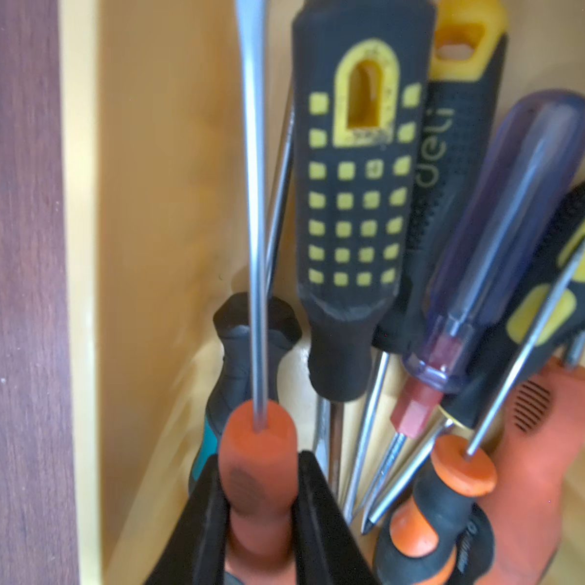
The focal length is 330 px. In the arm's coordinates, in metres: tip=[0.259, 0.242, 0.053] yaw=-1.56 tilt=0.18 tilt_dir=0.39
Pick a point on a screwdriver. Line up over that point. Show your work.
Screwdriver: pixel (258, 435)
Spot straight below the gripper: (265, 475)
Error right in the image ≈ -0.001 m
Error up in the image ≈ 0.026 m
Image right, in the arm's axes = (cos(yaw), sin(yaw)) = (cos(-1.56), sin(-1.56)) = (0.011, -1.000)
Image up, in the arm's axes = (-sin(yaw), cos(yaw)) = (1.000, 0.011)
Move = error right · image right + error up · image up = -0.001 · (0.011, -1.000) + 0.026 · (1.000, 0.011) = (0.026, 0.001) m
Goal = tip + move = (0.259, 0.242) + (0.026, 0.001) = (0.285, 0.243) m
Distance to move = √(0.026² + 0.001²) = 0.026 m
Lined up before the move (within 0.02 m)? 0.026 ≥ 0.02, so no
